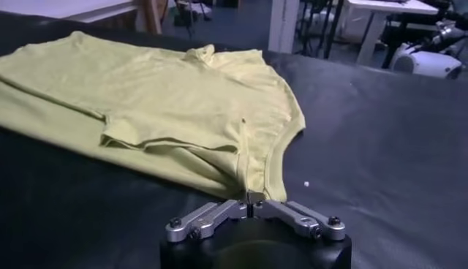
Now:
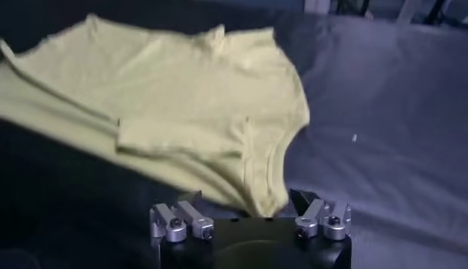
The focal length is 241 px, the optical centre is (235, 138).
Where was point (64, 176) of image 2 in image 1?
out of view
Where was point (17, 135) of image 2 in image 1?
out of view
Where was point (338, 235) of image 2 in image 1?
on the gripper
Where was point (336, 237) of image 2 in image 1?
on the gripper
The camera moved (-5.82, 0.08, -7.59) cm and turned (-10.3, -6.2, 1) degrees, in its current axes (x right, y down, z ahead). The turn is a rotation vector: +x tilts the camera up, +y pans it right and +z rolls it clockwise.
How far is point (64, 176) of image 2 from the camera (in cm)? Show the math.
Match in image 1: out of view, so can't triangulate
Depth by eye ≈ 31.4 cm
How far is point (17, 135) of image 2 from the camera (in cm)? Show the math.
Match in image 1: out of view, so can't triangulate
Depth by eye ≈ 36.5 cm
